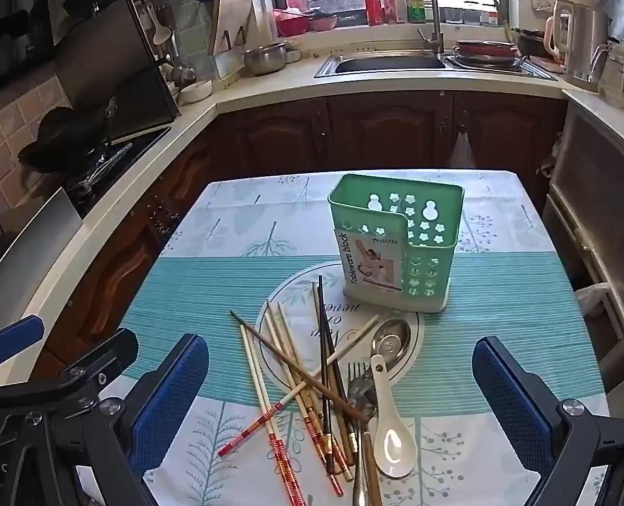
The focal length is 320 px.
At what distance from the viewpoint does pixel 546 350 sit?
0.941 ft

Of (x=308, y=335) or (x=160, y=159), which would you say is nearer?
(x=308, y=335)

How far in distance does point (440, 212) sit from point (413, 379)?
0.18 m

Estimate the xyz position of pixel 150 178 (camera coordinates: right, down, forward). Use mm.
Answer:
(-369, -167, 646)

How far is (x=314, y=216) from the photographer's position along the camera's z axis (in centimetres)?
54.7

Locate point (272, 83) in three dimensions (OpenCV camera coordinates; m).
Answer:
(-0.139, -0.557, 0.950)

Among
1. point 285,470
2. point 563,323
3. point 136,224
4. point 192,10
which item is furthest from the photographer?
point 192,10

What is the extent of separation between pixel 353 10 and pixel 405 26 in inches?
10.56

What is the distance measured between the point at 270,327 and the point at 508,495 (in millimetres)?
335

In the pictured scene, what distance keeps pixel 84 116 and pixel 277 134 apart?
1.963ft

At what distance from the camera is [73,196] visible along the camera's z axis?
1.950ft

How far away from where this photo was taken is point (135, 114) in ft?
2.82

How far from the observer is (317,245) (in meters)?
0.49

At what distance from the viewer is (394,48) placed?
45.18 inches

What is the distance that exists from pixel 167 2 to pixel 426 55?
1.03 metres

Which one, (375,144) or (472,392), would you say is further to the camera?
(375,144)

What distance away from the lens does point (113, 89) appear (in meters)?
0.79

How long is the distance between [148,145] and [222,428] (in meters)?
0.72

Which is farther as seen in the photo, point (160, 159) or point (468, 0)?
point (468, 0)

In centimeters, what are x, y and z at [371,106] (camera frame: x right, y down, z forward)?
(16.6, -42.8, 85.4)

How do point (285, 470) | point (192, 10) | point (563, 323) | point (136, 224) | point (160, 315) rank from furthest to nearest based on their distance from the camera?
point (192, 10), point (136, 224), point (160, 315), point (563, 323), point (285, 470)

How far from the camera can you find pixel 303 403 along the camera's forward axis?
314mm

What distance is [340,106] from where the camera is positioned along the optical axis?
86.9 cm
